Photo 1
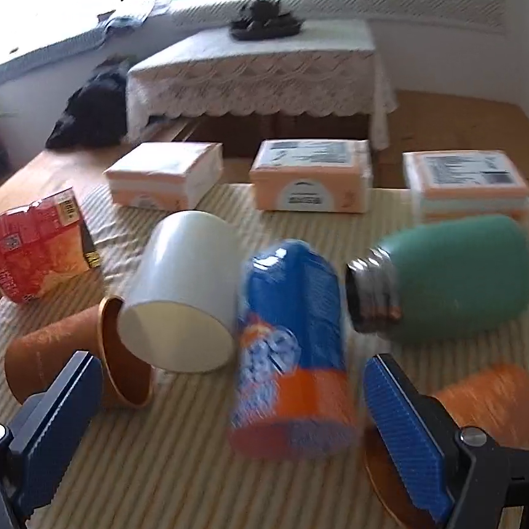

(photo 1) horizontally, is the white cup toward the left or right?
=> left
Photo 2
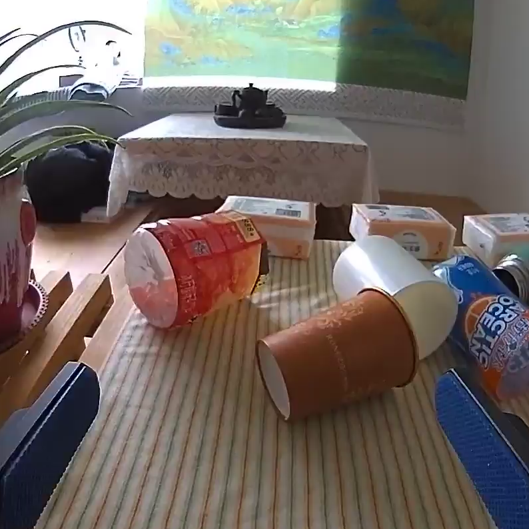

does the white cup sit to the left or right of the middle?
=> right
